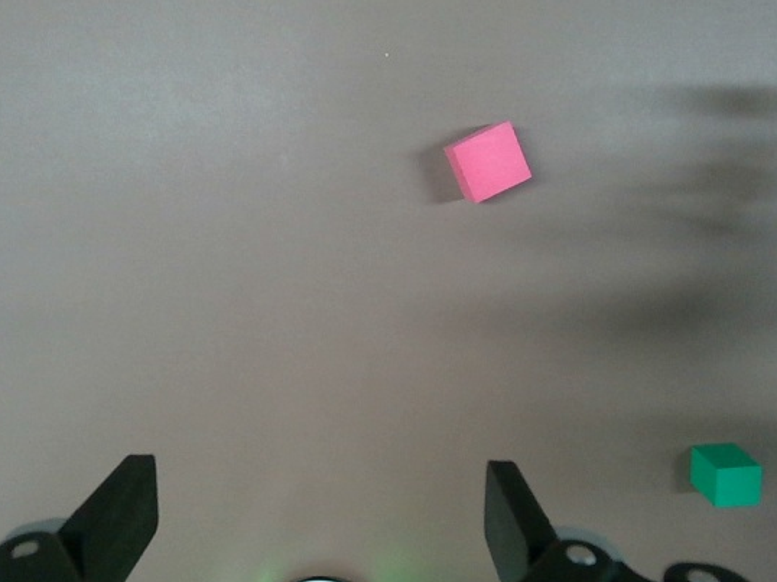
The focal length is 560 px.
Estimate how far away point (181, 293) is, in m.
0.634
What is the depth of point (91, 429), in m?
0.675
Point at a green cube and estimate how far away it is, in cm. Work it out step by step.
Pixel: (725, 472)
Opposite edges: (726, 444), (726, 506)
Size in pixels = 506 - 444 = 62 px
Real size ≈ 7.1 cm
Depth = focal length · real size / size in pixels = 560 · 7.1 / 62 = 64.1 cm
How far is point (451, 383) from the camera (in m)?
0.653
